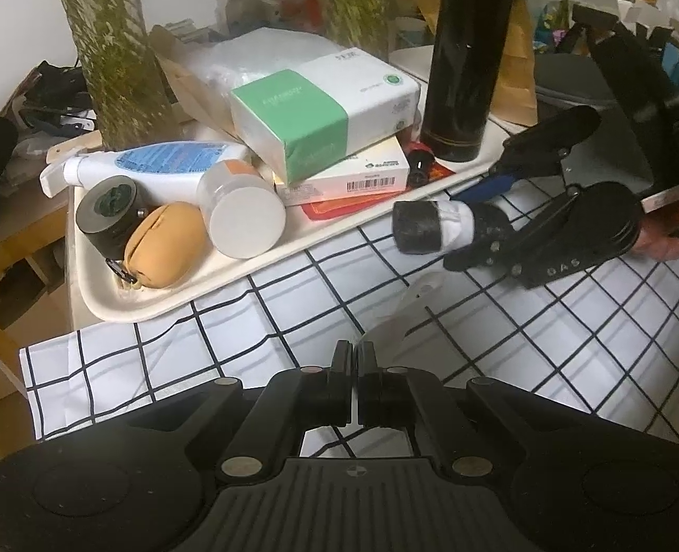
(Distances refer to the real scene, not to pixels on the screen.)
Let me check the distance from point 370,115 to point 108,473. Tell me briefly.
~28.2 cm

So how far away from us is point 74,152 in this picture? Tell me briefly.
33.8 cm, roughly.

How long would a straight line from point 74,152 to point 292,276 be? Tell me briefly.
Approximately 29.8 cm.

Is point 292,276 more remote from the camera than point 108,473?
yes

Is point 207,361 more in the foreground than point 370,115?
yes

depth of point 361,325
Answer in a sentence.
I'd say 24.9 cm.

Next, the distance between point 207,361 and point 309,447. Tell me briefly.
~8.4 cm

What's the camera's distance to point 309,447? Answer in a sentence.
It's roughly 19.9 cm from the lens.

